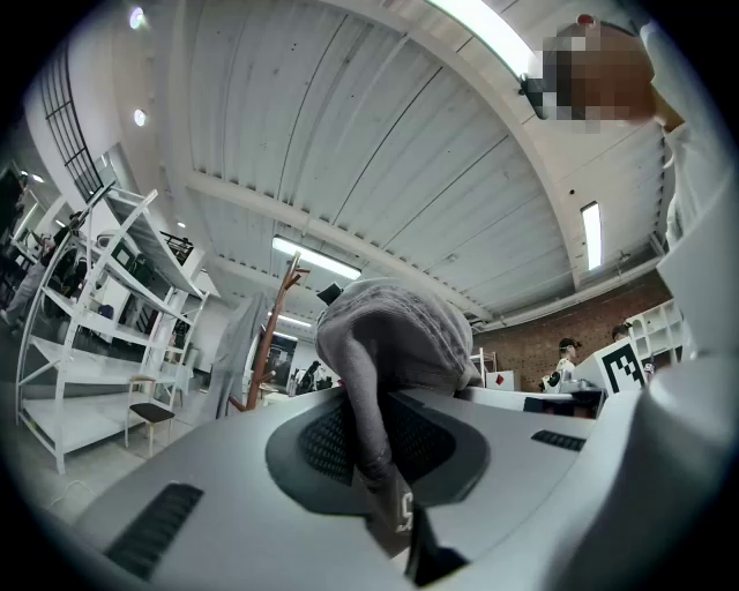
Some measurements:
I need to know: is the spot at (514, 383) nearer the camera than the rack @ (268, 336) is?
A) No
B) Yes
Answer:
A) No
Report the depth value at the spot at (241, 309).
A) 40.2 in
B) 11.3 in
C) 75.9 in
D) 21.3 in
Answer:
D) 21.3 in
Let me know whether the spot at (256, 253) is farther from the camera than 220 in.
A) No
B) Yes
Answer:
A) No
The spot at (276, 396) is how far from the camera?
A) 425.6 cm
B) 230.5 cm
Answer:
B) 230.5 cm
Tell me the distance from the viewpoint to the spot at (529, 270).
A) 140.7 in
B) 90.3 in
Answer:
B) 90.3 in
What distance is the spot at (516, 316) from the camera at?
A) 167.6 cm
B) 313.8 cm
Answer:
B) 313.8 cm
